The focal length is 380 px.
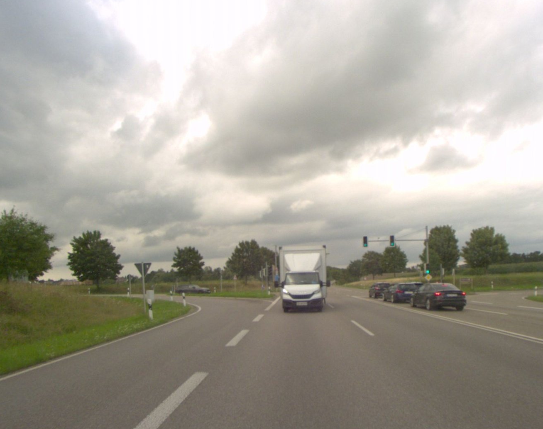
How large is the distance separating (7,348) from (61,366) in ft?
14.8

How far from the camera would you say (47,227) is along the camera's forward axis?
3296 cm

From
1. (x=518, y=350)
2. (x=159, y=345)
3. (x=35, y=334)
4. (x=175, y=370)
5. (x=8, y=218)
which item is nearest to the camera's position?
(x=175, y=370)

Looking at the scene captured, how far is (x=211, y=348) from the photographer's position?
9453mm

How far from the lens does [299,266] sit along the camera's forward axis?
20.0 meters

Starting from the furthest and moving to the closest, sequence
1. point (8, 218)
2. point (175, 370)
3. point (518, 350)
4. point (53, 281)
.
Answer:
1. point (8, 218)
2. point (53, 281)
3. point (518, 350)
4. point (175, 370)

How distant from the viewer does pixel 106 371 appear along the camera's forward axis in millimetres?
7365

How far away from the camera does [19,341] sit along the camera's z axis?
12.1 m

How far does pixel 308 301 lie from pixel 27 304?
43.1 feet

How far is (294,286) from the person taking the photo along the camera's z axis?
19.9m

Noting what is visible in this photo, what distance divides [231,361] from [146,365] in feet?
5.83

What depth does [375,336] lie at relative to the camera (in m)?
10.5

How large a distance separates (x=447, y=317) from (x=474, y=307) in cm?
689

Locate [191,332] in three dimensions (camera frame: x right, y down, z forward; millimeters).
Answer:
(-2819, 4175, 13030)

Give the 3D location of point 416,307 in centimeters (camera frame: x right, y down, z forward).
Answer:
(833, 529, 2049)

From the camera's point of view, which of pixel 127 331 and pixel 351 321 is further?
pixel 351 321

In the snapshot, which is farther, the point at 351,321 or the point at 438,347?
the point at 351,321

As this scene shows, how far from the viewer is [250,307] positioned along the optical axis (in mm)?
24160

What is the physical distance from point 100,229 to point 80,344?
62.6 meters

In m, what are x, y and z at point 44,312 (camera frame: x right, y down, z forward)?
(-10.28, 4.53, 17.28)

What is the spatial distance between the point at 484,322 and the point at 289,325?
738 centimetres

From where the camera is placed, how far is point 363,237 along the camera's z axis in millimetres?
41606

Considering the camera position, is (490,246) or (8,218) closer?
(8,218)
